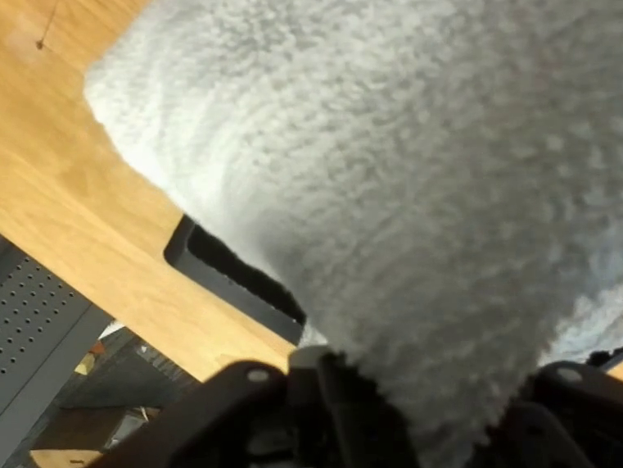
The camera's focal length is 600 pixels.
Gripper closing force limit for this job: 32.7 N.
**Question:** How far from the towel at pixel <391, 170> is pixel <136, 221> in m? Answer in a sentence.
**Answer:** In the real scene, pixel <136, 221> and the towel at pixel <391, 170> are separated by 0.288 metres, point to point.

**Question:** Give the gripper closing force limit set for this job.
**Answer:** 32.7 N

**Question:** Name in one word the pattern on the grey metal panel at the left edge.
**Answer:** Perforated

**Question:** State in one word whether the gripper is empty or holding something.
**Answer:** Holding

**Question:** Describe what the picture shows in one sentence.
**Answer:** A black gripper holds a fluffy white towel above a wooden tabletop, with a black object partly hidden beneath the cloth and a grey metal panel off to the left.

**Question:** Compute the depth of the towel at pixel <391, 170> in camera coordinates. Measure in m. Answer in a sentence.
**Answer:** The range from the camera to the towel at pixel <391, 170> is 0.114 metres.

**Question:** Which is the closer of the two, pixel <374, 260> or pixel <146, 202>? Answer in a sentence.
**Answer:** Of pixel <374, 260> and pixel <146, 202>, the lower depth value goes to pixel <374, 260>.

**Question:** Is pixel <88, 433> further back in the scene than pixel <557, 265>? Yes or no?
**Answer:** yes

